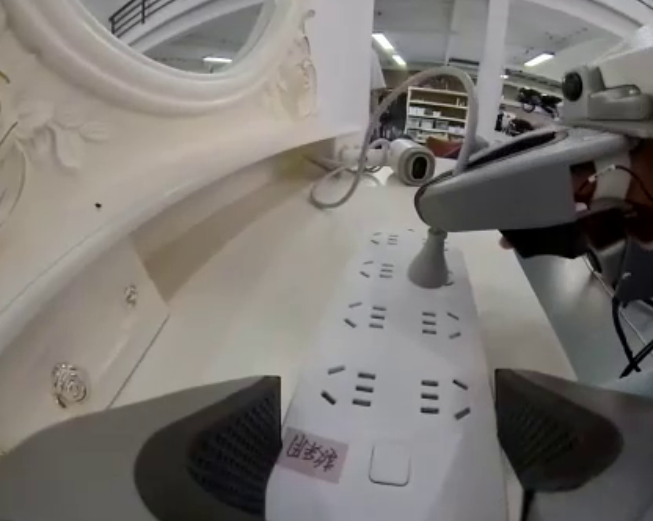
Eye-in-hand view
**Question:** Tell me the distance between the small pink sticker near (314, 452) and the power strip near (397, 357).
1) 3 cm 2) 6 cm
**Answer:** 2

**Question:** Distance from camera to the small pink sticker near (314, 452): does it exceed 5 cm?
1) Yes 2) No
**Answer:** 1

**Question:** is the surface at (592, 309) further away than 200 cm from cam
1) Yes 2) No
**Answer:** 2

**Question:** Quick one: the power strip near (397, 357) or the surface at (427, 427), which is farther out from the camera?
1) the surface at (427, 427) 2) the power strip near (397, 357)
**Answer:** 2

**Question:** Less than 20 cm between the lens and the surface at (372, 358)?
1) Yes 2) No
**Answer:** 1

**Question:** Depth of the surface at (215, 102) from the viewer?
1) 28 cm 2) 7 cm 3) 14 cm
**Answer:** 1

